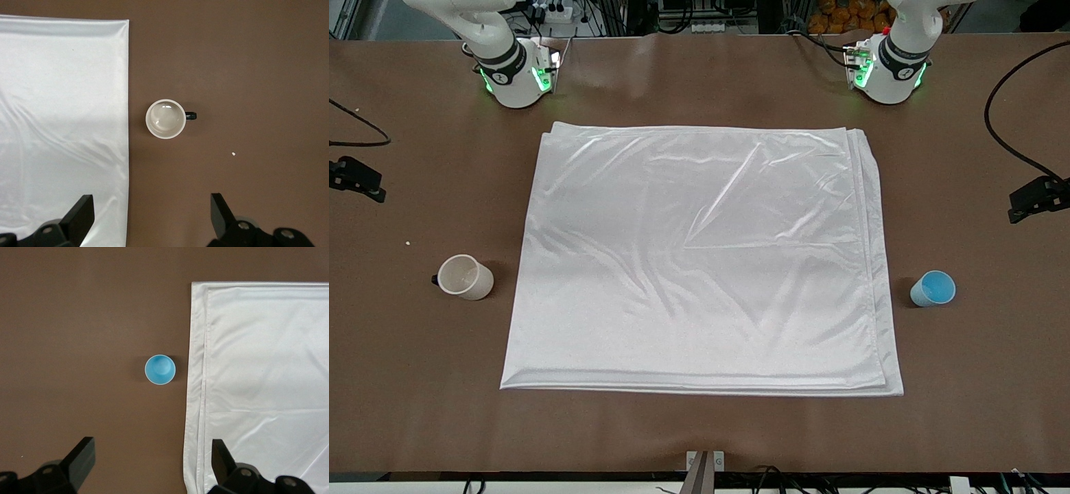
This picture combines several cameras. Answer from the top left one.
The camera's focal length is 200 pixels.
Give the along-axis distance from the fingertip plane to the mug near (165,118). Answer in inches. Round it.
Approx. 15 inches.
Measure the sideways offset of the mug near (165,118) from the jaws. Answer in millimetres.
Right: 15 millimetres.
